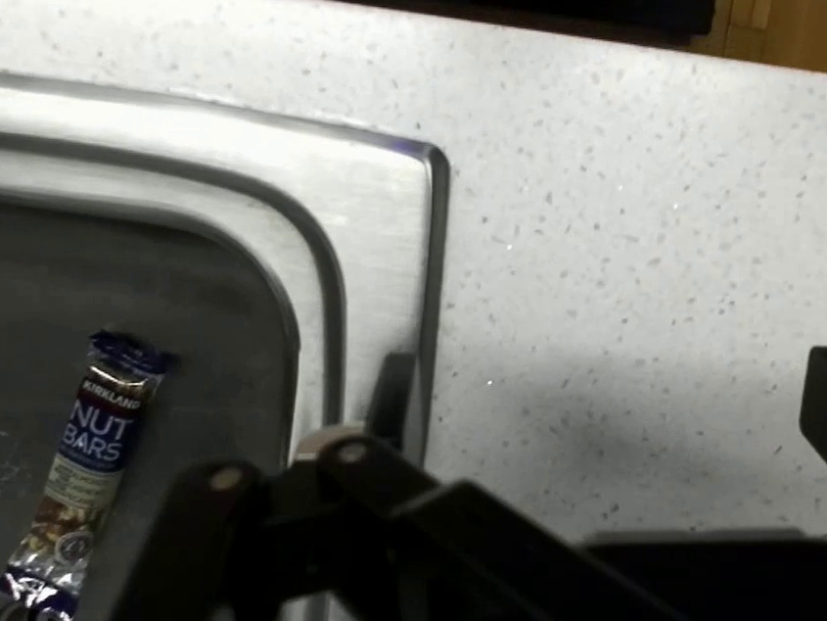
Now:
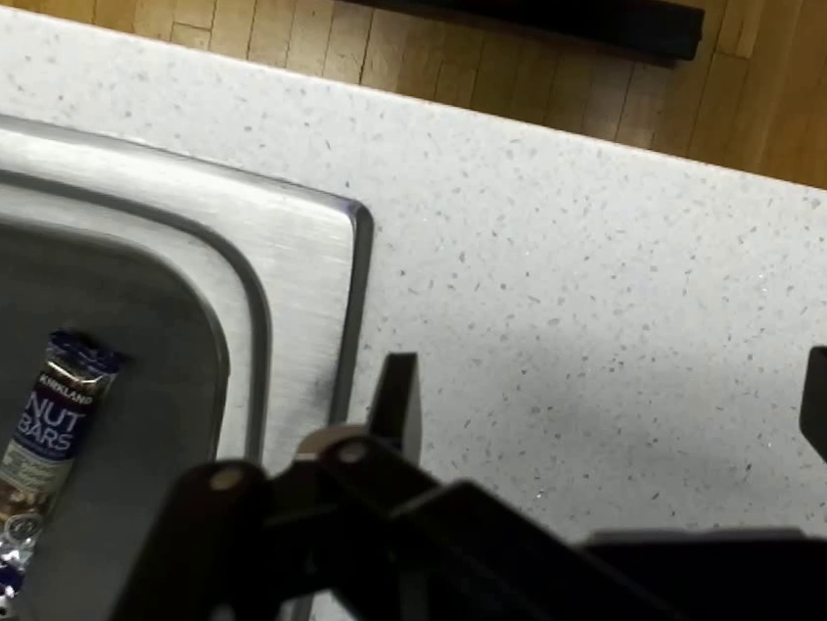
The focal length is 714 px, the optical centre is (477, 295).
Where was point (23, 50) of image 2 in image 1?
[56, 4]
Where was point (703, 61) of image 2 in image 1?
[718, 35]
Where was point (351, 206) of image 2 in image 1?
[424, 148]
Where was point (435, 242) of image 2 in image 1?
[518, 183]
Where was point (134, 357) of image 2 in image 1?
[182, 356]
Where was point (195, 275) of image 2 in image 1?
[256, 242]
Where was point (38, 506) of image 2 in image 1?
[89, 524]
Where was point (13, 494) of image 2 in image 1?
[61, 512]
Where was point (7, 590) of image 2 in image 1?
[61, 616]
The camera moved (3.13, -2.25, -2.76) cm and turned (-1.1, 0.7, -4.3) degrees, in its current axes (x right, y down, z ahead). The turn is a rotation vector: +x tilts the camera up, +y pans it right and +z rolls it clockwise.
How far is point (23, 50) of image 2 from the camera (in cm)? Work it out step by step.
Same point in image 1: (56, 4)
Lens distortion: small
Without the rotation = (56, 4) rotated by (1.1, -0.7, 4.3) degrees = (64, -46)
Parallax in y = -46 - 50 = -96 px
Pixels from centre = -46 - 295 = -341 px
Depth = (focal length * move down - pixels from centre * move ahead) / parallax = (714 * (-2.25) - (-341) * (-2.76)) / (-96) = (-1606.5 - 941.16) / (-96) = -2547.66 / (-96) = 26.5 cm
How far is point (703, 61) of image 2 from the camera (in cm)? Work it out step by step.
Same point in image 1: (718, 35)
Lens distortion: small
Without the rotation = (718, 35) rotated by (1.1, -0.7, 4.3) degrees = (729, 39)
Parallax in x = 729 - 703 = 26 px
Pixels from centre = 729 - 477 = 252 px
Depth = (focal length * move right - pixels from centre * move ahead) / parallax = (714 * 3.13 - 252 * (-2.76)) / 26 = (2234.82 - (-695.52)) / 26 = 2930.34 / 26 = 112.7 cm
